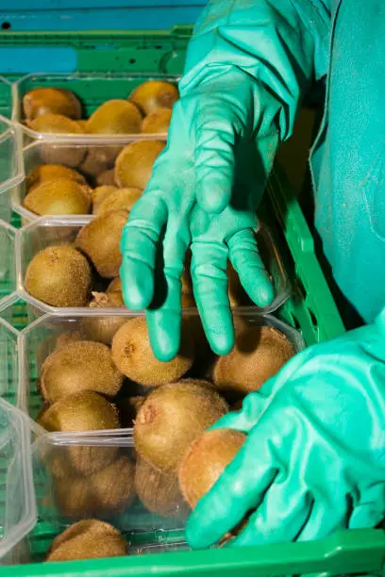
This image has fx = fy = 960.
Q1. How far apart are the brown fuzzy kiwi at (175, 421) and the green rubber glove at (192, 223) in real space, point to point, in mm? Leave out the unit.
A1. 126

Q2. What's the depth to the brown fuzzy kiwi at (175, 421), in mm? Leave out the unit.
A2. 571

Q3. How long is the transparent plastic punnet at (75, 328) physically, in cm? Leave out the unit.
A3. 18.5

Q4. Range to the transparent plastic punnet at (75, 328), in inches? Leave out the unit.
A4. 25.8

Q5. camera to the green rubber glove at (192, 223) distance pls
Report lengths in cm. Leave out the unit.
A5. 60.7

